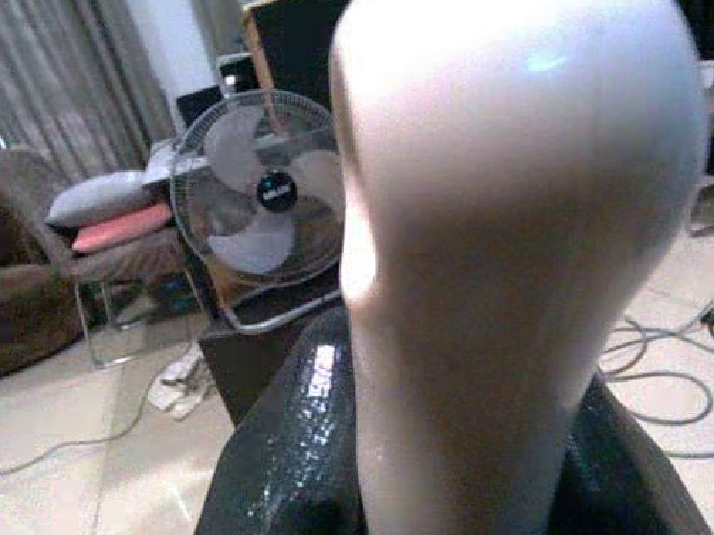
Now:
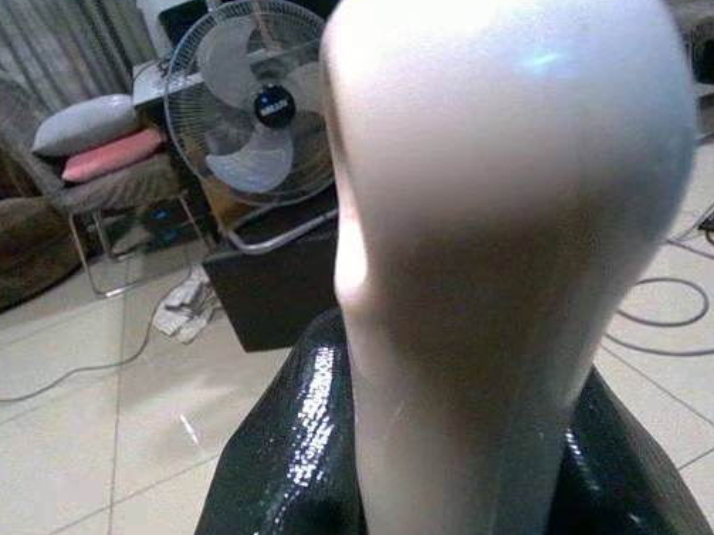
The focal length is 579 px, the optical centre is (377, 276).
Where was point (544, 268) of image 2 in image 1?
on the gripper
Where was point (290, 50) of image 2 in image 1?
[295, 138]
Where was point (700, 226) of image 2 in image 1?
[703, 319]
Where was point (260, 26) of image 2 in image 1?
[269, 115]
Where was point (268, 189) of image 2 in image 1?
[267, 270]
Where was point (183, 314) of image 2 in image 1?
[178, 389]
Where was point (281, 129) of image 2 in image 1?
[282, 213]
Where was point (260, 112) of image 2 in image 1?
[263, 196]
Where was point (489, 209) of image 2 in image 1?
moved
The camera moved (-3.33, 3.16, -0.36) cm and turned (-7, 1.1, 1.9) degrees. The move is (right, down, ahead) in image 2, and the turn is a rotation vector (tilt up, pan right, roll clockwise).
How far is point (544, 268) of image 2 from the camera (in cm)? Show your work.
Match in image 1: it moves with the camera, so can't triangulate
Depth by eye ≈ 6.3 cm
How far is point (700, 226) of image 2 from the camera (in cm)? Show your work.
Match in image 1: (703, 319)
Lens distortion: small
Without the rotation = (703, 319) rotated by (7, -1.1, -1.9) degrees = (688, 238)
Disparity in x = 688 - 700 = -12 px
Pixels from centre = 688 - 377 = 311 px
Depth = (focal length × move right - pixels from centre × move ahead) / disparity = (579 × (-3.33) - 311 × (-0.36)) / (-12) = (-1928.07 - (-111.96)) / (-12) = -1816.11 / (-12) = 151.3 cm
